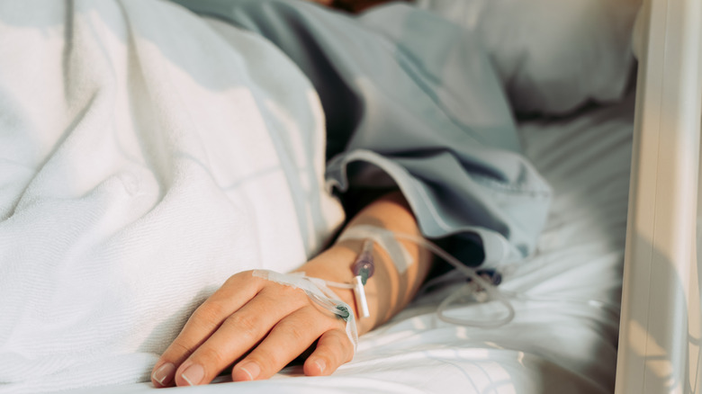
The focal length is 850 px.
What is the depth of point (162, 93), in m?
0.623
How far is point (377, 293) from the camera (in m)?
0.670
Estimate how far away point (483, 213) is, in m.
0.762
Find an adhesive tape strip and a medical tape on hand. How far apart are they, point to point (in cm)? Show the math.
Adhesive tape strip: at (382, 242), depth ≈ 71.2 cm
Medical tape on hand: at (317, 297), depth ≈ 55.8 cm
Gap in the image plane ≈ 5.5 cm
Depth gap = 71.2 − 55.8 = 15.4 cm
Distance = √(gap in the image plane² + depth gap²) = √(5.5² + 15.4²) = 16.4 cm
